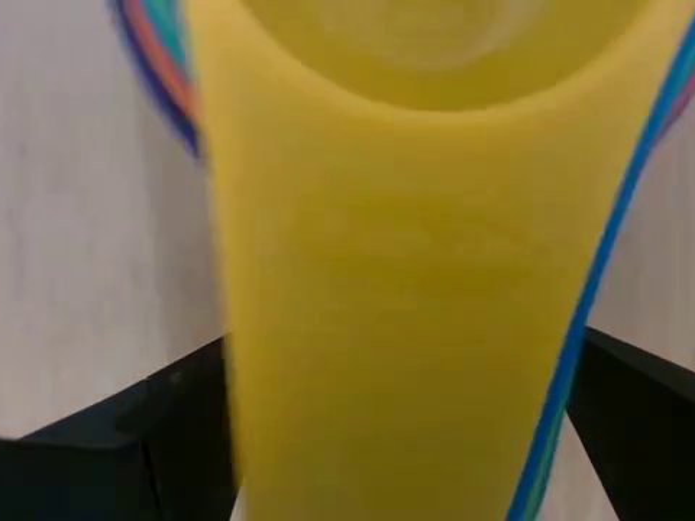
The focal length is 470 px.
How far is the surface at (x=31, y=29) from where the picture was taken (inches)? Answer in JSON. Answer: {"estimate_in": 4.5}
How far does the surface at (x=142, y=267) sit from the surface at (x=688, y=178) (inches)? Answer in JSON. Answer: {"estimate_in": 5.5}
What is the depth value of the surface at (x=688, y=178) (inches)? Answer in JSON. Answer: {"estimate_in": 4.4}
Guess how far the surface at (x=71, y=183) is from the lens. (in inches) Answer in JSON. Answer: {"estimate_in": 4.7}
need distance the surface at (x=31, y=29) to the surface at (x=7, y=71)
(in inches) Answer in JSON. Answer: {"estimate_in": 0.5}
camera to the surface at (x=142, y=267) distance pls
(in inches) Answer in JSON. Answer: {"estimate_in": 4.8}
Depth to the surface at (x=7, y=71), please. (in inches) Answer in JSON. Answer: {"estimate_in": 4.6}
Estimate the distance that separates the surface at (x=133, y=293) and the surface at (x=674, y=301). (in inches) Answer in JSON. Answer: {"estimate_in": 5.5}
